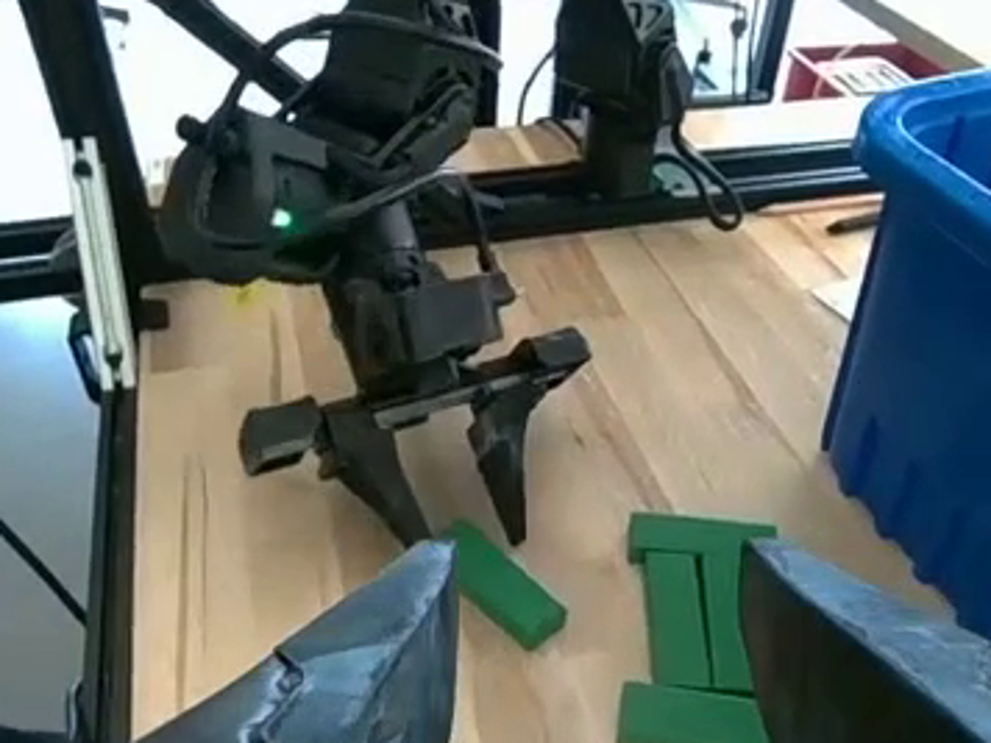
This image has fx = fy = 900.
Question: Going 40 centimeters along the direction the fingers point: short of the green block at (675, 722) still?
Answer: Nope

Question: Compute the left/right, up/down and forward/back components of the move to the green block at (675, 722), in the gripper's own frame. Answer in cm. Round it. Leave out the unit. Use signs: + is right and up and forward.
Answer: [5, -19, 21]

